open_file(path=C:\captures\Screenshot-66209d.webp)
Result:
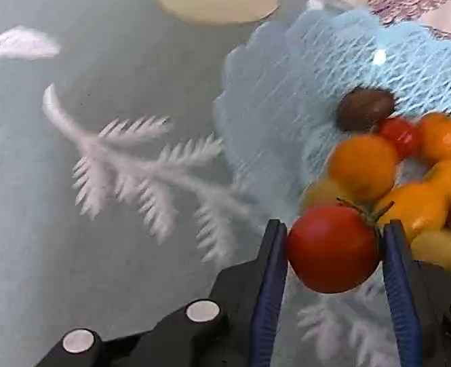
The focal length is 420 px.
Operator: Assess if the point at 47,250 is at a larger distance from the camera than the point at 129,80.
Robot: No.
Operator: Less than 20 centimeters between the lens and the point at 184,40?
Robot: No.
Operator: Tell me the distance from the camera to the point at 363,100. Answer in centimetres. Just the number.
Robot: 24.9
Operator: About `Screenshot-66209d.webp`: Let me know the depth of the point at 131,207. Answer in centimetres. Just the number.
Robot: 22.6
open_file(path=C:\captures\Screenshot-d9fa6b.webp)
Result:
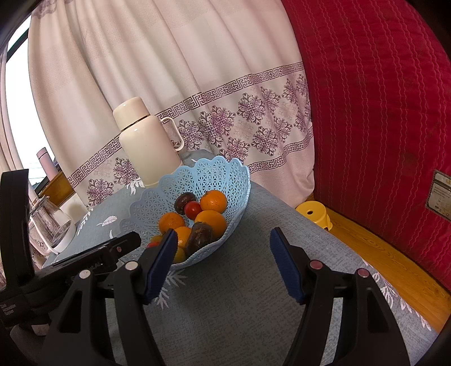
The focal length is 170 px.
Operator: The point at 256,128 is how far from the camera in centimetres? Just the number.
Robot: 72.9
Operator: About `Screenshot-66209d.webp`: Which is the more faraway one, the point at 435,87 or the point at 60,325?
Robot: point at 435,87
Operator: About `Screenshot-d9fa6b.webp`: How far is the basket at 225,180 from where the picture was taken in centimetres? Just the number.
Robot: 28.0
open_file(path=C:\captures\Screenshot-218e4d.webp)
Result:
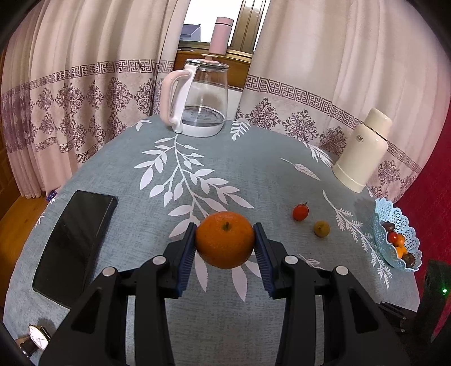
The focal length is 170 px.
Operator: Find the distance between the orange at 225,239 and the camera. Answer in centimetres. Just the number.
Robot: 9.9
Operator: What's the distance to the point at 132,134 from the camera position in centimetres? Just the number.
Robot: 34.6
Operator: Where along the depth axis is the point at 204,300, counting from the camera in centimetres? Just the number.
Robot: 14.7
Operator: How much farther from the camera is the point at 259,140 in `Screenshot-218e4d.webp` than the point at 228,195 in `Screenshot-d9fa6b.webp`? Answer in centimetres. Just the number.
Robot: 20.5
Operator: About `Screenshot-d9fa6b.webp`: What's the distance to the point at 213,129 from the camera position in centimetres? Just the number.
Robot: 61.7
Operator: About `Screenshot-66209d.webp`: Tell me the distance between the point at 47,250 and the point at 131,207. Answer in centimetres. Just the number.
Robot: 5.4
